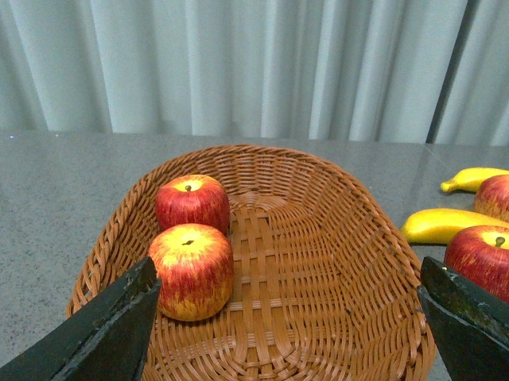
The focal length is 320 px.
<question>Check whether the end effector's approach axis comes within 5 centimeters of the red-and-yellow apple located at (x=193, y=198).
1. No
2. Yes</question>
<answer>1. No</answer>
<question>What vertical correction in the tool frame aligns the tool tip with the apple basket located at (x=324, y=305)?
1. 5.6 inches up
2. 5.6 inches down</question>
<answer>2. 5.6 inches down</answer>
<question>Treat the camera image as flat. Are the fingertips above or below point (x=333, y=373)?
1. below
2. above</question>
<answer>2. above</answer>
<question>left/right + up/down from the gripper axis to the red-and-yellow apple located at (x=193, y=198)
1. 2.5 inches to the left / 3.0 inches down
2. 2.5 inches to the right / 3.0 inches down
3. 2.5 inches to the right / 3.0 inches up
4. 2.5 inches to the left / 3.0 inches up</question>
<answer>1. 2.5 inches to the left / 3.0 inches down</answer>
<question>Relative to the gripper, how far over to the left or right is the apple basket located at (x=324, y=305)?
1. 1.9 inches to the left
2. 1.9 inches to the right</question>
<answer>2. 1.9 inches to the right</answer>
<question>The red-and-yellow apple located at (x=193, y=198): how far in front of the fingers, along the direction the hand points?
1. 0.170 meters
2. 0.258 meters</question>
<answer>1. 0.170 meters</answer>
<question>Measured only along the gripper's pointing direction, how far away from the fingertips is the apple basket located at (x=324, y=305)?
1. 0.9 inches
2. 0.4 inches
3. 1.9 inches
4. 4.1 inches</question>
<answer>4. 4.1 inches</answer>
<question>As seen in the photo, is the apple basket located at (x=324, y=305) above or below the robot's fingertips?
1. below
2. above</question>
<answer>1. below</answer>
